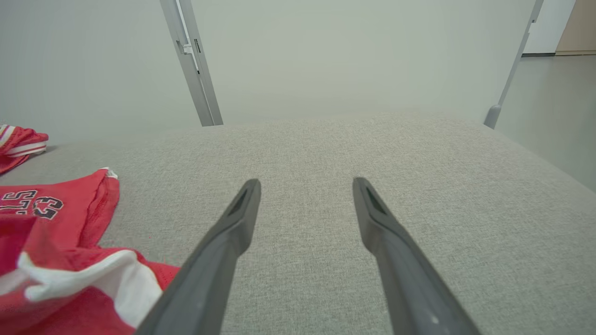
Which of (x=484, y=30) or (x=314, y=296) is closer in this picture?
(x=314, y=296)

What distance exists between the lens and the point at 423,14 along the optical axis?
62.1 centimetres

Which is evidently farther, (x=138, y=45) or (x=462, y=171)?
(x=138, y=45)

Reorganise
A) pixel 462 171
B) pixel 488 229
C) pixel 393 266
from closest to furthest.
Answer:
pixel 393 266, pixel 488 229, pixel 462 171

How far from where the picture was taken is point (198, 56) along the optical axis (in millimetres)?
658

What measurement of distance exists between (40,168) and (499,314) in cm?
61.5

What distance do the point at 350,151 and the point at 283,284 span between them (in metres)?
0.20

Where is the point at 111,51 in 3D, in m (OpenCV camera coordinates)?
(-0.530, -0.327, 0.634)

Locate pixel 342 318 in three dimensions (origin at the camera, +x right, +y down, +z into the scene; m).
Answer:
(0.032, 0.108, 0.163)

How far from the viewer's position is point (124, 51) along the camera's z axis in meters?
0.64

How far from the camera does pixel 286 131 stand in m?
0.40

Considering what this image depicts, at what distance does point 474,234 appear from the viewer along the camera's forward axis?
208mm

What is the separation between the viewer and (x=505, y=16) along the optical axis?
0.62 m

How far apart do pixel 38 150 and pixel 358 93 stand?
784mm

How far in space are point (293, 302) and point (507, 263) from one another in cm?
17.9

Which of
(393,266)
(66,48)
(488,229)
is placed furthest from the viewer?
(66,48)

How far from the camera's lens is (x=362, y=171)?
0.940ft

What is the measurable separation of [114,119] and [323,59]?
0.70 meters

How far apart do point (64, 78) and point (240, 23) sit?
0.57 meters

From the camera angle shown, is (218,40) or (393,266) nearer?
(393,266)

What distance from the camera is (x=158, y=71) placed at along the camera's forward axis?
67.3 cm

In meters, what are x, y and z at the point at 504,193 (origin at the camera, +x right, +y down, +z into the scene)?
(0.228, 0.029, 0.249)

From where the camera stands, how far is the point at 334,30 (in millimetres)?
635
